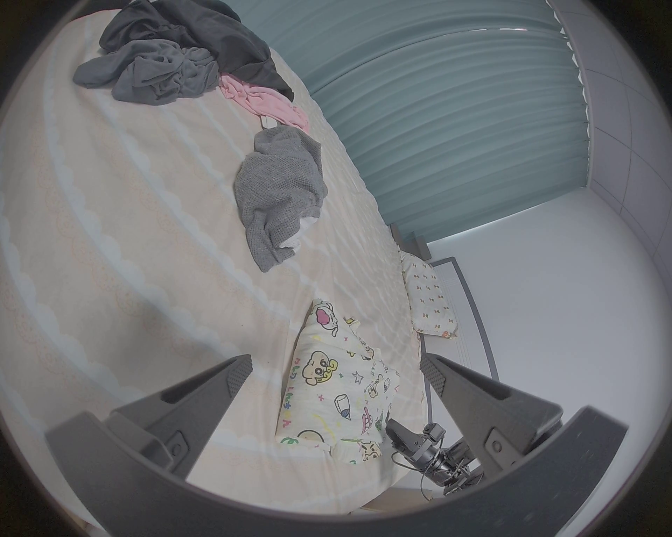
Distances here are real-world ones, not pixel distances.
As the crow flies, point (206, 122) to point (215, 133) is 25 mm.
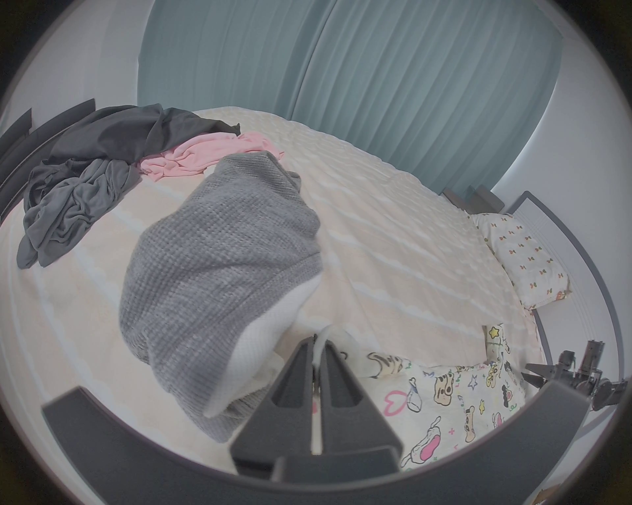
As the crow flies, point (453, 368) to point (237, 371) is 226 mm.
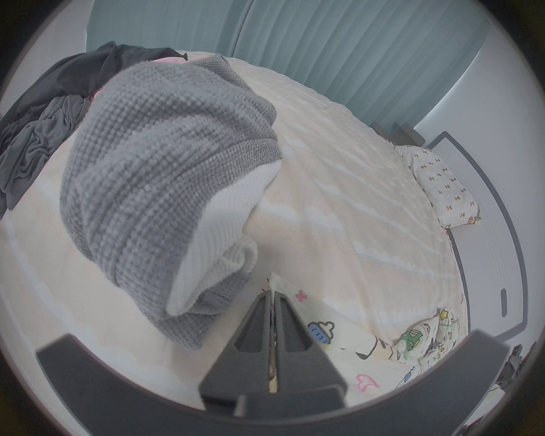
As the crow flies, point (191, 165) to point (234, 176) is 32 mm.
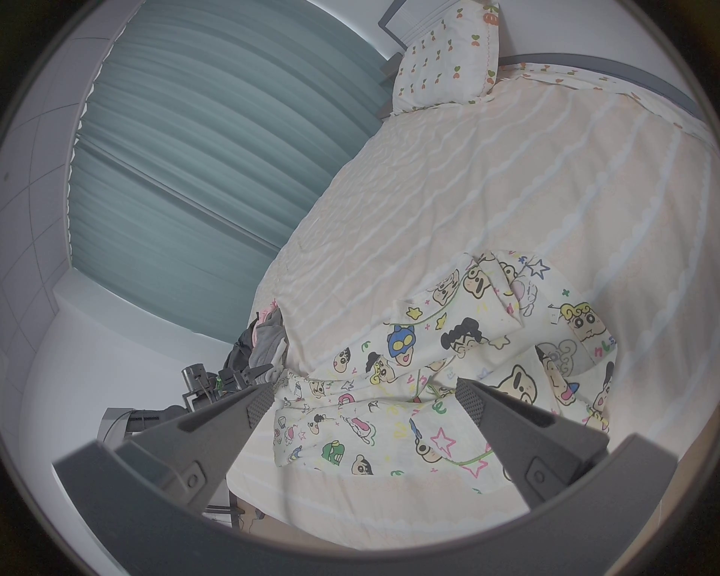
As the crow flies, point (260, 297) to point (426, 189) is 1239 mm.
